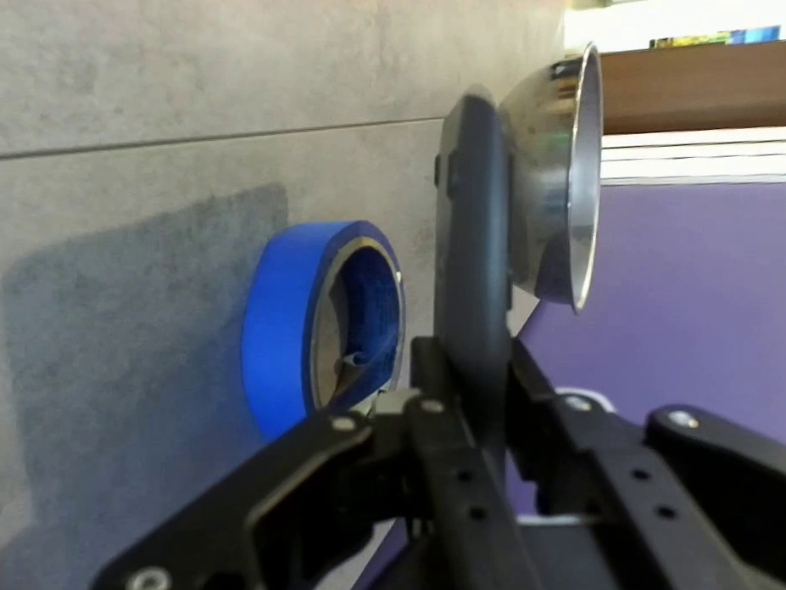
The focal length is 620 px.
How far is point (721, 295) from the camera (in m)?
0.839
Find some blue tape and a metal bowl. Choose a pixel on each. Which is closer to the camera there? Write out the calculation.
Blue tape: pixel (310, 244), depth ≈ 22.2 cm
Metal bowl: pixel (551, 109), depth ≈ 41.1 cm
Comparison: 22.2 < 41.1
Closer to the camera: blue tape
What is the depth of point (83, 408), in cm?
15.8
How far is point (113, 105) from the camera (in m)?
0.159
